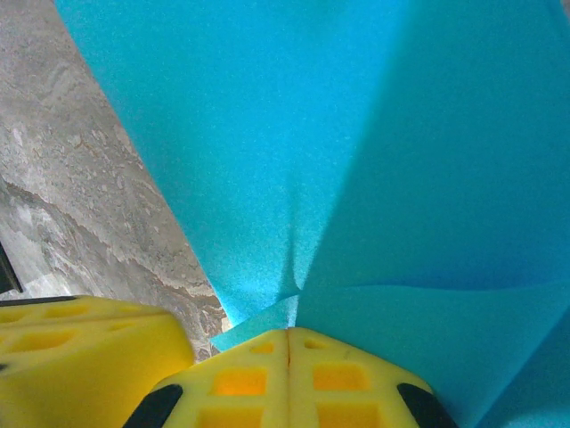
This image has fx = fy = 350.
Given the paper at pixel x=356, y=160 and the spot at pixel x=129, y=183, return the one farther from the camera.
the spot at pixel x=129, y=183
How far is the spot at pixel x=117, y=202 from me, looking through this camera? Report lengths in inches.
about 5.4 inches
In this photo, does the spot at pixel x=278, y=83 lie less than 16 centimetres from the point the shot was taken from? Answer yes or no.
yes
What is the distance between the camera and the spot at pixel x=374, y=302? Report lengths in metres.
about 0.070 metres
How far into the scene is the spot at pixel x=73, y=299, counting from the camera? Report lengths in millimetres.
about 99 millimetres
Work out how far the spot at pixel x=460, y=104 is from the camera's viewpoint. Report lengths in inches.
about 1.9 inches
